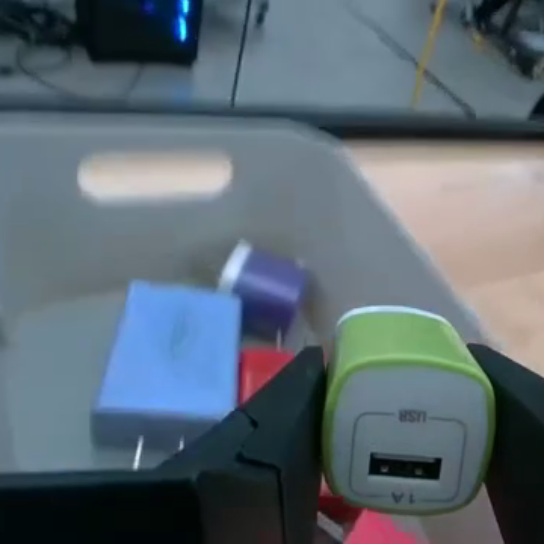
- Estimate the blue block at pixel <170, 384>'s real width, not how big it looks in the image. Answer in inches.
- roughly 1.7 inches
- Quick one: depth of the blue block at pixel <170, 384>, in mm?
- roughly 167 millimeters
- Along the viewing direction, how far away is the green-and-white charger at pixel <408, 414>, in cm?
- roughly 8.0 centimeters
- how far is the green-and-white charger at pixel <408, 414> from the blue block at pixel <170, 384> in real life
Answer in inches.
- roughly 4.4 inches
